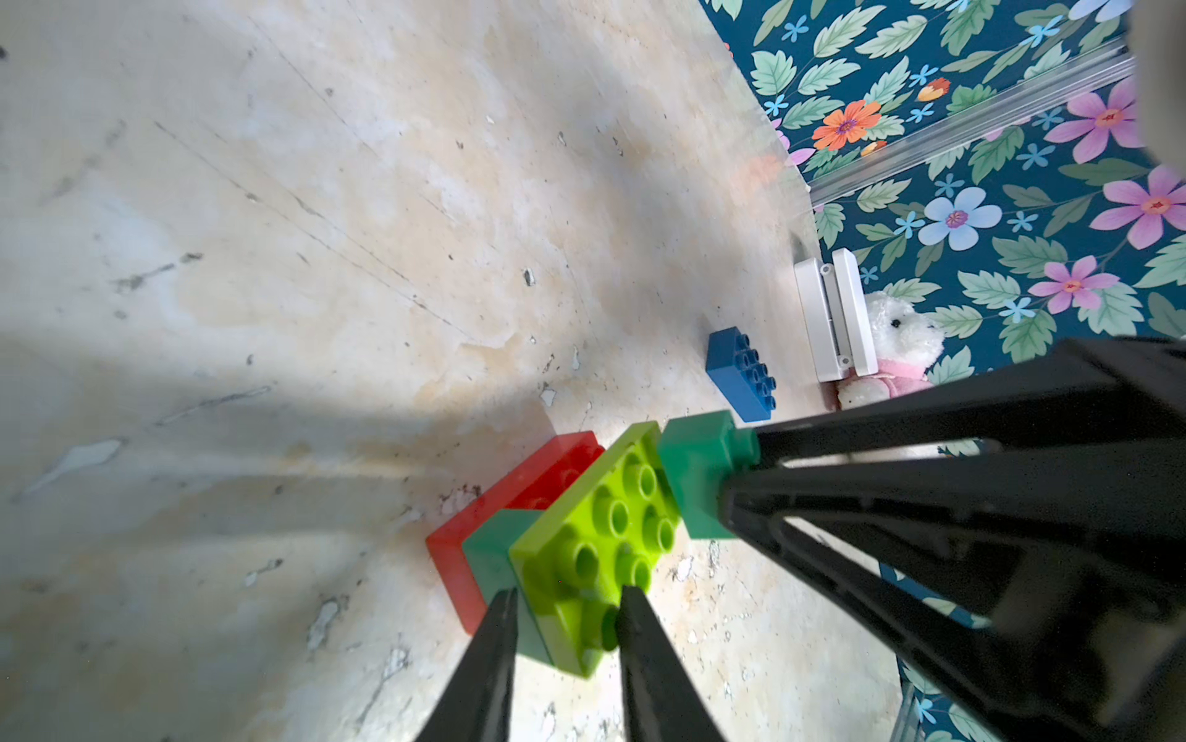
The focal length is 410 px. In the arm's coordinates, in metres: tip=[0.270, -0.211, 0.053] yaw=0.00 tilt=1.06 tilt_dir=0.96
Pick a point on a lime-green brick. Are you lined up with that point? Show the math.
Lime-green brick: at (595, 545)
Going straight down, the gripper lands at: (571, 608)
Gap right in the image ≈ -0.003 m
Gap up in the image ≈ 0.013 m
Image right, in the arm's axes = (cos(yaw), sin(yaw)) = (cos(0.00), sin(0.00)) = (1.000, 0.000)
Image up, in the arm's axes = (-sin(yaw), cos(yaw)) = (0.000, 1.000)
Move = gap right · image right + gap up · image up = -0.003 · (1.000, 0.000) + 0.013 · (0.000, 1.000) = (-0.003, 0.013) m
Target = tip + move = (0.270, -0.211) + (-0.003, 0.013) = (0.267, -0.198) m
Distance to move = √((-0.003)² + 0.013²) = 0.013 m
Lined up (within 0.02 m)? 0.013 < 0.02, so yes
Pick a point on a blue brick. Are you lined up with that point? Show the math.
Blue brick: at (735, 369)
Going straight down, the gripper lands at: (571, 608)
Gap right in the image ≈ 0.168 m
Gap up in the image ≈ 0.102 m
Image right, in the arm's axes = (cos(yaw), sin(yaw)) = (cos(0.00), sin(0.00)) = (1.000, 0.000)
Image up, in the arm's axes = (-sin(yaw), cos(yaw)) = (0.000, 1.000)
Move = gap right · image right + gap up · image up = 0.168 · (1.000, 0.000) + 0.102 · (0.000, 1.000) = (0.168, 0.102) m
Target = tip + move = (0.270, -0.211) + (0.168, 0.102) = (0.438, -0.109) m
Distance to move = √(0.168² + 0.102²) = 0.197 m
Lined up (within 0.02 m)? 0.197 ≥ 0.02, so no
